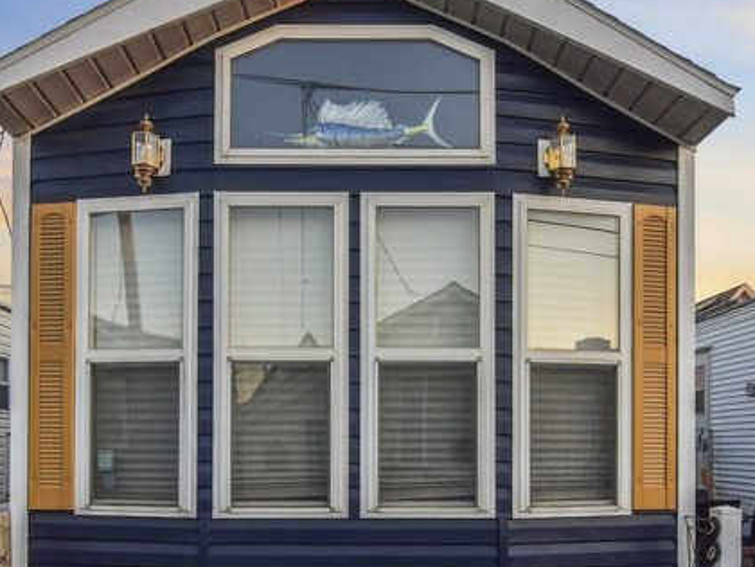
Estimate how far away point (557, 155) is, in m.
4.102
